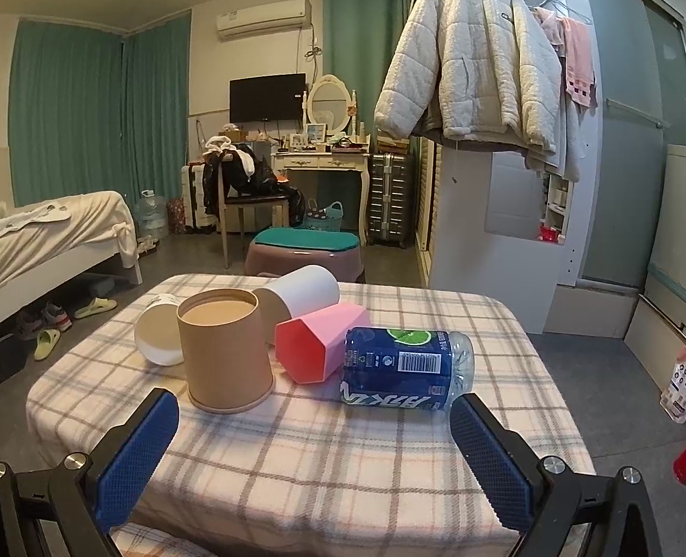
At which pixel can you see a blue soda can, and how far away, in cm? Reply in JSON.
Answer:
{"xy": [403, 368], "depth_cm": 24.7}

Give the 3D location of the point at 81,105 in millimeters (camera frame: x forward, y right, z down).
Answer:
(2176, -2602, -1857)

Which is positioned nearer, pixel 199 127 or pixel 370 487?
pixel 370 487

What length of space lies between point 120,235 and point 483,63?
1.859 m

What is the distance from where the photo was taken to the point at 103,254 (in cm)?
138.2

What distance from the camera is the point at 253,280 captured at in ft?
1.724

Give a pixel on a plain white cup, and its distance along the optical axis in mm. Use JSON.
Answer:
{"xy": [299, 297], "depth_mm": 351}

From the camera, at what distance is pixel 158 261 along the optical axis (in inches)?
82.38

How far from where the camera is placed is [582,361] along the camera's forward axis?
1140 mm

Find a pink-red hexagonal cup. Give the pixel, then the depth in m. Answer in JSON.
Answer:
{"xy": [319, 347], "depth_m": 0.277}

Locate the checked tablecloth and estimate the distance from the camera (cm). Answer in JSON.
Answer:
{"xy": [342, 461], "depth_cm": 21.6}

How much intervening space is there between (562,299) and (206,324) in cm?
155.0

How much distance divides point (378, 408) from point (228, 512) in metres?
0.156

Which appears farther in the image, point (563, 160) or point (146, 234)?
point (146, 234)

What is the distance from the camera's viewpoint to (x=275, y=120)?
263.4 centimetres

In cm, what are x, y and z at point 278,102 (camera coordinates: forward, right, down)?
(254.8, -53.5, -156.8)

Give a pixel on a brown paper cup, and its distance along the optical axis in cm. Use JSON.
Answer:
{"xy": [224, 349], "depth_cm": 24.0}

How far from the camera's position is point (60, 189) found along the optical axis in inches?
86.57

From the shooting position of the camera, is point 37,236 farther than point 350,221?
No

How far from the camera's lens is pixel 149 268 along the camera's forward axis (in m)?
1.967

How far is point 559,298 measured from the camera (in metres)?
1.286

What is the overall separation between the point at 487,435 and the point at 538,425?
0.767 feet
